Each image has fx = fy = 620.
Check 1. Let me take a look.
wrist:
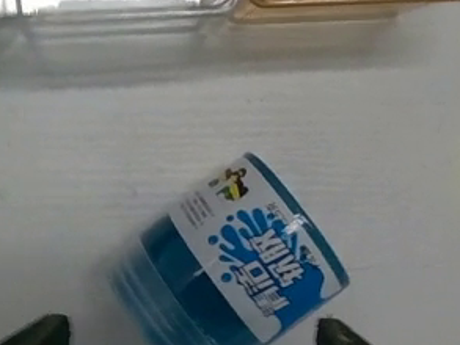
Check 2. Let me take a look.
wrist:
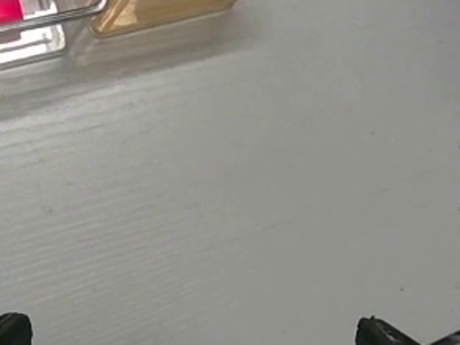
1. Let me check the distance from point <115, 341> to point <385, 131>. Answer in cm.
18.0 centimeters.
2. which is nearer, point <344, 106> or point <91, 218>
Point <91, 218>.
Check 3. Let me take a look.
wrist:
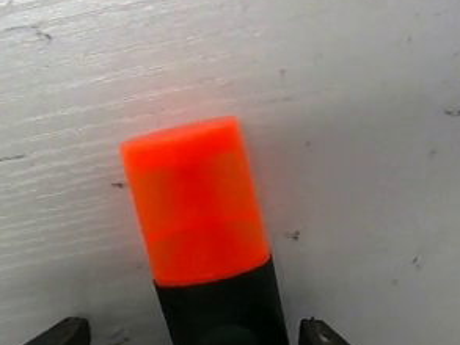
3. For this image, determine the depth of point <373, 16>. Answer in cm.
14.4 centimeters.
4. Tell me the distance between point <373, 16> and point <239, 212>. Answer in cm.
5.4 centimeters.
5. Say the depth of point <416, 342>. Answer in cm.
16.1 centimeters.
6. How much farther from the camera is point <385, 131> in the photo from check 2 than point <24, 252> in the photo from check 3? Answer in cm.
19.8 centimeters.
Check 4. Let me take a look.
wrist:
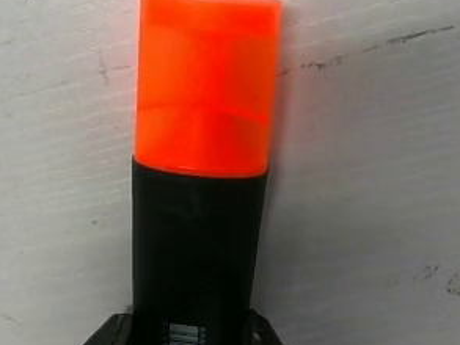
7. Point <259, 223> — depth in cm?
13.4 centimeters.
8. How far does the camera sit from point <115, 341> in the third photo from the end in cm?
27.6 centimeters.
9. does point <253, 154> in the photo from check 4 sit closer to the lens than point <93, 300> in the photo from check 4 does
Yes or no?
Yes.
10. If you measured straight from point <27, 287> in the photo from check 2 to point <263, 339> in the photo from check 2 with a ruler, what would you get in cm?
11.8 centimeters.
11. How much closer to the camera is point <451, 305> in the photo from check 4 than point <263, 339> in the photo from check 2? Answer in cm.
16.2 centimeters.
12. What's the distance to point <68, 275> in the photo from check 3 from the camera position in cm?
14.4 centimeters.
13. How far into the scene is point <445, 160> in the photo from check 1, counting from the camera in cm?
27.9 centimeters.
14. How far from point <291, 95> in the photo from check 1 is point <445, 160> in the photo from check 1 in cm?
7.6 centimeters.
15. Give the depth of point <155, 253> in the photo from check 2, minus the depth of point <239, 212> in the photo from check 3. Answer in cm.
15.5 centimeters.
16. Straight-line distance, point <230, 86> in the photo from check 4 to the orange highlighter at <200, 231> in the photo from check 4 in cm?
2.9 centimeters.
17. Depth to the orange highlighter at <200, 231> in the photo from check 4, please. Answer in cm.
12.6 centimeters.
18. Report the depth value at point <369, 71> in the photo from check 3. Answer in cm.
14.6 centimeters.
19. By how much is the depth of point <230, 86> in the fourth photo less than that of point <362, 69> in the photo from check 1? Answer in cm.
15.2 centimeters.
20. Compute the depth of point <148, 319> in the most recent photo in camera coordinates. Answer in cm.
13.4 centimeters.
